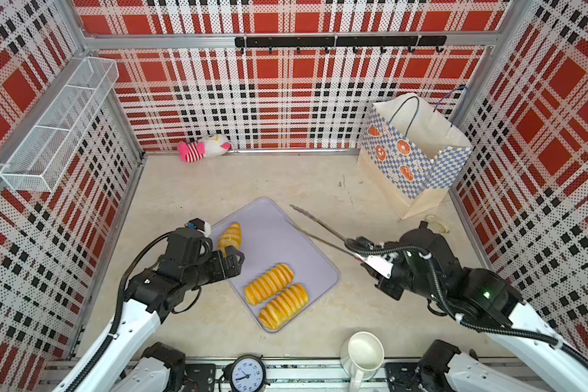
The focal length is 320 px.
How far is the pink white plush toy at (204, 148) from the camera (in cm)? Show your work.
True span ≈ 18.7 cm
Endpoints: (178, 154), (230, 142)
Span in pixels = √((230 − 178)² + (154 − 142)²) = 53 px
Distance = focal length × true span ÷ span in pixels = 320 × 18.7 ÷ 53 = 112.9 cm
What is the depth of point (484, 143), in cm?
101.4
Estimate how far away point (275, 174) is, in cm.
118.5
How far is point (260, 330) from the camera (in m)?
0.818
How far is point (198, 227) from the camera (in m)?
0.715
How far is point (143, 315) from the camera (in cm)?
50.0
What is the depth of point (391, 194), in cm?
101.0
